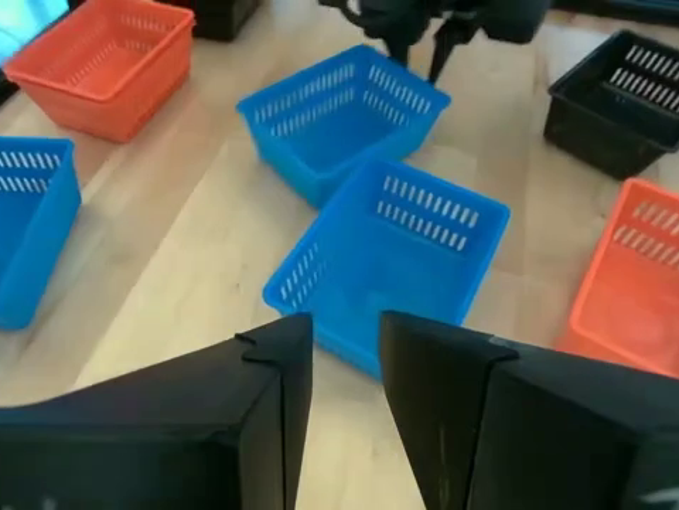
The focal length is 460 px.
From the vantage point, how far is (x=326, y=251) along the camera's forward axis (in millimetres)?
352

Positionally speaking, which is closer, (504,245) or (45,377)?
(45,377)

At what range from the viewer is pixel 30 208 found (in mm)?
374

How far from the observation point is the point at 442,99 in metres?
0.421

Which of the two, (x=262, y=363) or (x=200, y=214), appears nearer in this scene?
(x=262, y=363)

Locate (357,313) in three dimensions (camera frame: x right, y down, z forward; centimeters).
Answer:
(1.2, 4.4, 34.9)

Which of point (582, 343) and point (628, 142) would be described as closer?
point (582, 343)

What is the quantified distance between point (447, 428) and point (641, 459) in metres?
0.032

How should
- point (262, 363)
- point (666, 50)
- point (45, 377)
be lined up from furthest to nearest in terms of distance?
point (666, 50)
point (45, 377)
point (262, 363)

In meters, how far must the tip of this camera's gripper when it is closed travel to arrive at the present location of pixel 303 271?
0.219

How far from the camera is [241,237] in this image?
384 millimetres

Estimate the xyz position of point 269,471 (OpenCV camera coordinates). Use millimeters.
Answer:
(-8, 25, 52)

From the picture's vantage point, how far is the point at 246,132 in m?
0.465

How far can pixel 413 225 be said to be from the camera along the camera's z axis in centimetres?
39.3

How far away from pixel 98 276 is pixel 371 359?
0.227 meters

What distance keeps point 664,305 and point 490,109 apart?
0.260 m

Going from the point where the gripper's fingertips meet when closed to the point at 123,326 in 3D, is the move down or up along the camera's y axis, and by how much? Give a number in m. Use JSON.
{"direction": "down", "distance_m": 0.033}

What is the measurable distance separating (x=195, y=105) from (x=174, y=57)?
0.173 feet

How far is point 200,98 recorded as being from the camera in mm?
493

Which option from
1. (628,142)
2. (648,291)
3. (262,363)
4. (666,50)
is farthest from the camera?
(666,50)

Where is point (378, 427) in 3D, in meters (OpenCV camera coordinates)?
(0.025, 0.112, 0.301)

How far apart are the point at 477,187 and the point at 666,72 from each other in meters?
0.283

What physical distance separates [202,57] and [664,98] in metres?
0.529

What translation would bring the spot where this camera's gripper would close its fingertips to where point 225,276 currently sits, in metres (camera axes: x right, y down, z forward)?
(-0.092, -0.002, 0.249)

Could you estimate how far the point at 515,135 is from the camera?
0.496 metres

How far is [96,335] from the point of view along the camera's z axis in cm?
31.8

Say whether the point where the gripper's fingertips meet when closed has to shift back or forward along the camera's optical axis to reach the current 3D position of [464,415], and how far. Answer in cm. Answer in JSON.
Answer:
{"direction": "back", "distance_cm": 4.6}
